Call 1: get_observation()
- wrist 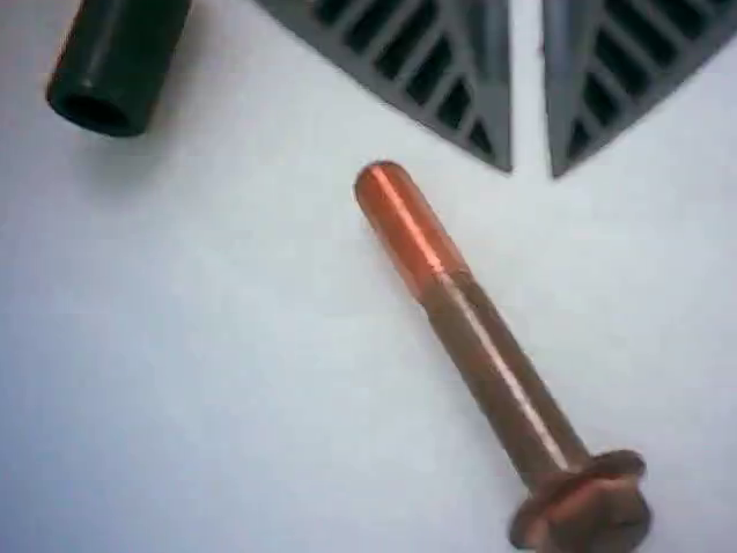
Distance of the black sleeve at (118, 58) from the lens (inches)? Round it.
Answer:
5 in
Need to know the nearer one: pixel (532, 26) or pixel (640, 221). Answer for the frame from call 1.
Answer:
pixel (532, 26)
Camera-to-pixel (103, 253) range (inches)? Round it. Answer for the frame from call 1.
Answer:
7 in
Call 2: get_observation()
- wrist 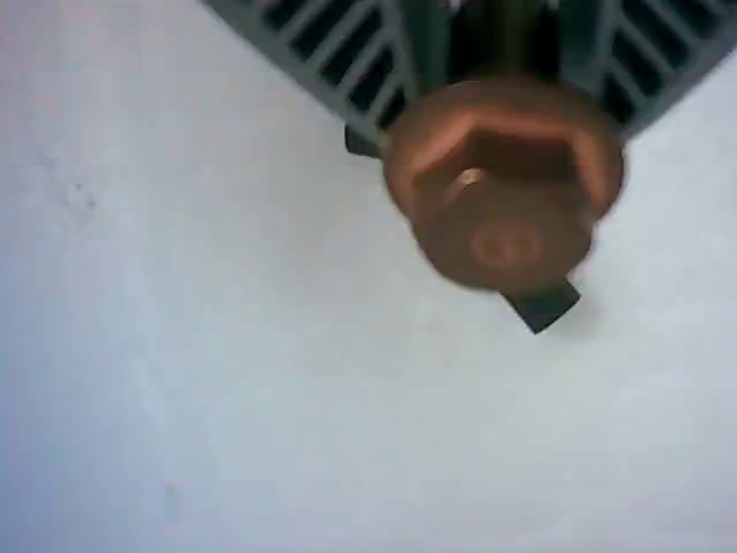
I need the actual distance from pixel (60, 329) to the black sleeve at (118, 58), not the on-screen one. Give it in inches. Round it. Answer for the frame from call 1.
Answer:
4 in
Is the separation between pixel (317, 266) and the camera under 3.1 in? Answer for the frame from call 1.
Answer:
no
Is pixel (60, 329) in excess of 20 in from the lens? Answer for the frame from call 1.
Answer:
no
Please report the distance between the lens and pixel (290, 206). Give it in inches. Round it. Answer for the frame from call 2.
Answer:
13 in
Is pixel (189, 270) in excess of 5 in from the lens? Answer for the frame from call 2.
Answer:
yes
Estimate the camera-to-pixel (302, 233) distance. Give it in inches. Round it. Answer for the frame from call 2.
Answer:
13 in
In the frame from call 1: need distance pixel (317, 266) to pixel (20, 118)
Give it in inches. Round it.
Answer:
4 in
